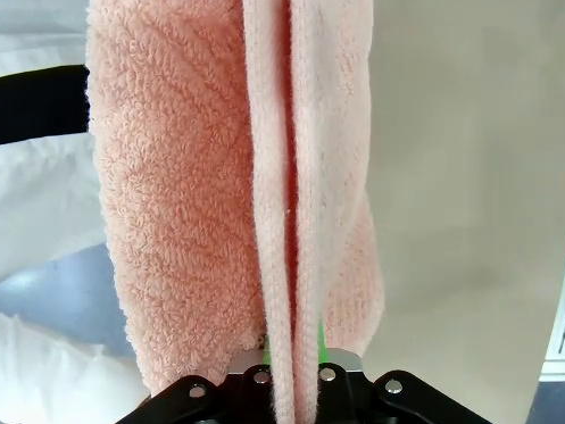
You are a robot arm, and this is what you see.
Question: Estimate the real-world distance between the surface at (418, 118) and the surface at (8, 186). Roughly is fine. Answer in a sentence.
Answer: The distance separating the surface at (418, 118) and the surface at (8, 186) is roughly 481mm.

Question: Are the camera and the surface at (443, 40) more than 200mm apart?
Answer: Yep.

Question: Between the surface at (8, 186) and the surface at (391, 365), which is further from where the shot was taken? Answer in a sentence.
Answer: Looking at the surface at (391, 365) and the surface at (8, 186), the one further back is the surface at (391, 365).

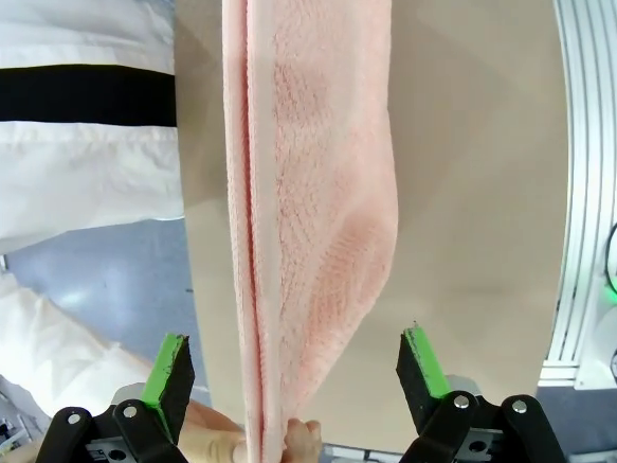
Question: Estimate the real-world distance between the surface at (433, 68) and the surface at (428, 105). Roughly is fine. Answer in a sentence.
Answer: The distance separating the surface at (433, 68) and the surface at (428, 105) is roughly 52mm.

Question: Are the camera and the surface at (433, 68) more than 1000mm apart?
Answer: Nope.

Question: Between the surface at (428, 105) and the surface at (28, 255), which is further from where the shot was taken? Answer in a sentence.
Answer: Looking at the surface at (28, 255) and the surface at (428, 105), the one further back is the surface at (28, 255).

